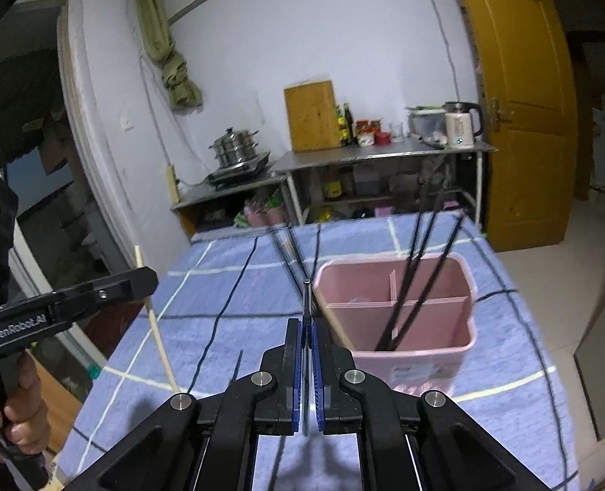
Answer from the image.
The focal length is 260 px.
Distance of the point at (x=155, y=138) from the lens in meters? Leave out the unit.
1.13
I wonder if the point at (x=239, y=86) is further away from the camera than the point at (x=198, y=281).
Yep
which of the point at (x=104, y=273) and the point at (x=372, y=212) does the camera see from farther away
point at (x=104, y=273)
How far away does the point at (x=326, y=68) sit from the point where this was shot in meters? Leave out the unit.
1.18
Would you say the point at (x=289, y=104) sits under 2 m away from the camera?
Yep
